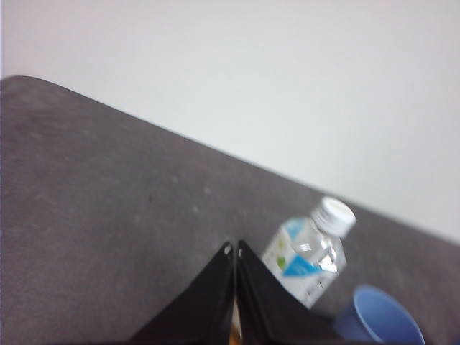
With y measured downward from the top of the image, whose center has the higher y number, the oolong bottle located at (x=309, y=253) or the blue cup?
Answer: the blue cup
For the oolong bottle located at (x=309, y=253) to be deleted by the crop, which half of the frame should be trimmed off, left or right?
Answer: right
